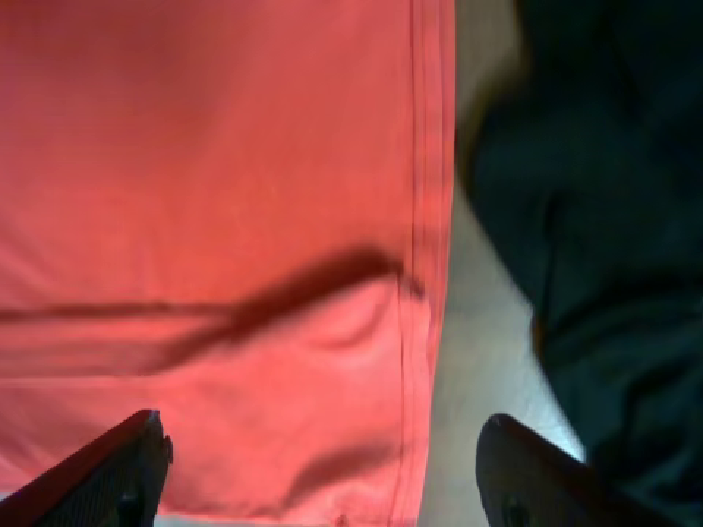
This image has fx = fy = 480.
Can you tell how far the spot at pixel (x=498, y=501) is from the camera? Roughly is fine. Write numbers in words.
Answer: nine centimetres
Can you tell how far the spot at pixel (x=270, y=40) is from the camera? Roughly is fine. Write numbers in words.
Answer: twenty-five centimetres
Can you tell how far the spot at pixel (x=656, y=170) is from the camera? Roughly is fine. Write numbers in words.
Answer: twenty-two centimetres
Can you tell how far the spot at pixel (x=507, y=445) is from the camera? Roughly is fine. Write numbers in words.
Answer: eight centimetres
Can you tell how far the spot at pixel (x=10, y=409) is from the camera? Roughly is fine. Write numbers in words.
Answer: thirty-one centimetres
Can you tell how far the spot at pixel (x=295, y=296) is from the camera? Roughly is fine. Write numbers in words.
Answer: twenty-seven centimetres
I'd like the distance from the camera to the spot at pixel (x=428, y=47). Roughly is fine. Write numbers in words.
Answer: twenty-four centimetres
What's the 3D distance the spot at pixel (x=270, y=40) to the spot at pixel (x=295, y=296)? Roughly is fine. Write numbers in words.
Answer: fourteen centimetres
